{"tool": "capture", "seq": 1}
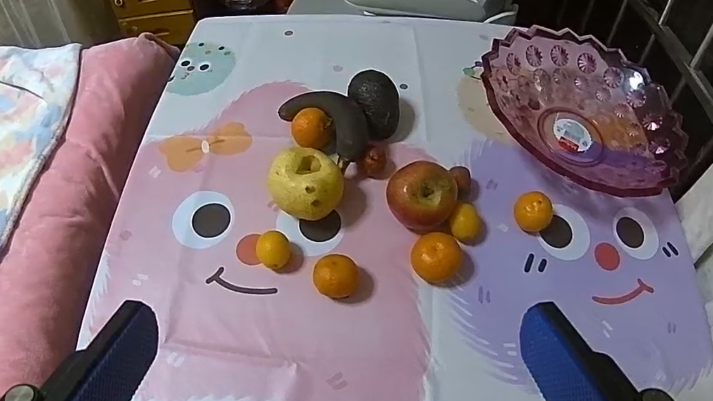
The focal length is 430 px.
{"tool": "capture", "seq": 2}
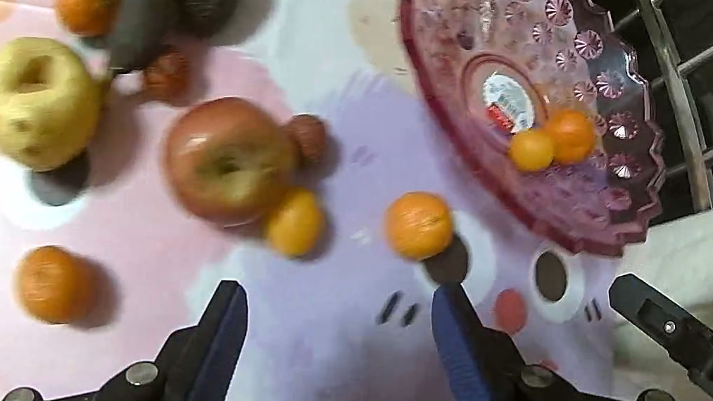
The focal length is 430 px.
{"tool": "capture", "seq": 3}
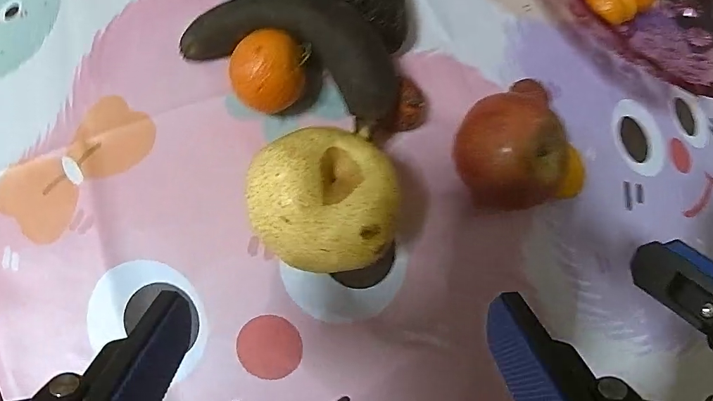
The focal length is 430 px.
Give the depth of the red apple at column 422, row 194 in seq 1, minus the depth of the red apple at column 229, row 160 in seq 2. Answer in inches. 7.6 in
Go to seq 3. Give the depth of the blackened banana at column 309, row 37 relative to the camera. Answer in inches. 8.6 in
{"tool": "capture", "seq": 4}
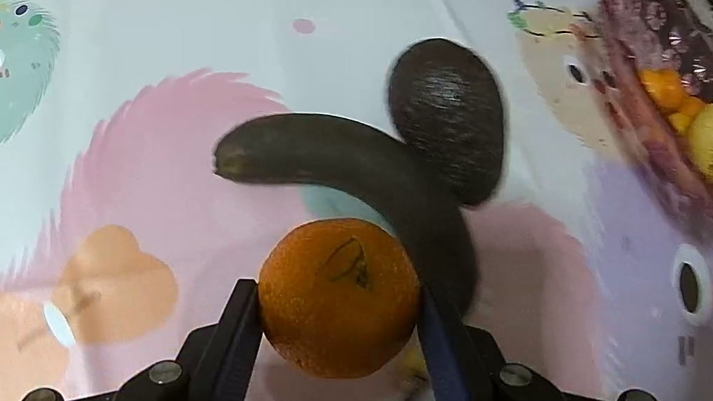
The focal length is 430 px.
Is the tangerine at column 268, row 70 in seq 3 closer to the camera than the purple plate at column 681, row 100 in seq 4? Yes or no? yes
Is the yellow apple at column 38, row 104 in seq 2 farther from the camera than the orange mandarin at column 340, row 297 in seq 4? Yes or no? yes
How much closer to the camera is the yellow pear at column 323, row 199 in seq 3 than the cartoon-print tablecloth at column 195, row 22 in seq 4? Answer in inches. 1.8 in
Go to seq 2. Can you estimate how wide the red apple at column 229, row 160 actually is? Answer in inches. 2.5 in
